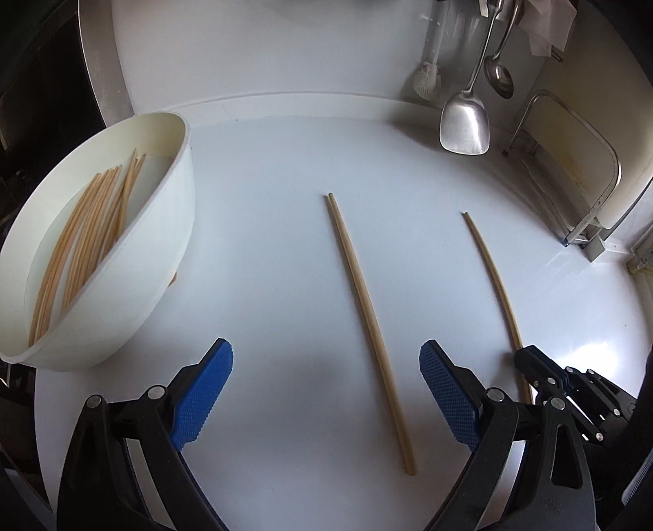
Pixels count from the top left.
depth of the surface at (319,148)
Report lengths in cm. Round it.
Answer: Looks like 28 centimetres.
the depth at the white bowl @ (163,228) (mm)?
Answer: Depth: 130 millimetres.
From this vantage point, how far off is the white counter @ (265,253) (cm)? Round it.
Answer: The camera is 19 centimetres from the white counter @ (265,253).
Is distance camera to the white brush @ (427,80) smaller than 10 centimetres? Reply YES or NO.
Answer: NO
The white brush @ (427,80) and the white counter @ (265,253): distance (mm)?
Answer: Roughly 337 millimetres in a straight line.
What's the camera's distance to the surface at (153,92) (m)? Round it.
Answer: The surface at (153,92) sits about 0.25 metres away.
